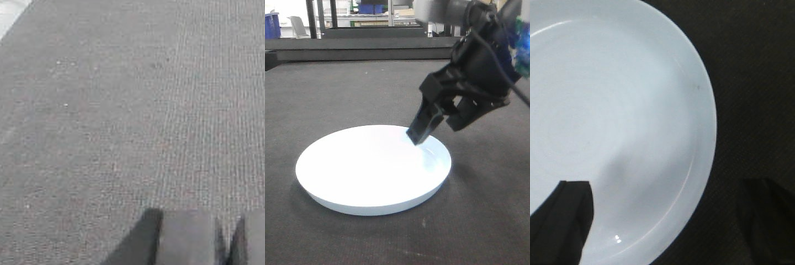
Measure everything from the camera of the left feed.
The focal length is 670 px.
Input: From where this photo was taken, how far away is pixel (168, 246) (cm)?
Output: 10.0cm
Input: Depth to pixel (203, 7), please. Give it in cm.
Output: 61.7cm
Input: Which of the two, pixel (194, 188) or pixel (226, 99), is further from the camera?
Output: pixel (226, 99)
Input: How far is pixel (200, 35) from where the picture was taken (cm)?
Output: 55.4cm
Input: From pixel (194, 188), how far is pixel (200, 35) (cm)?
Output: 23.2cm
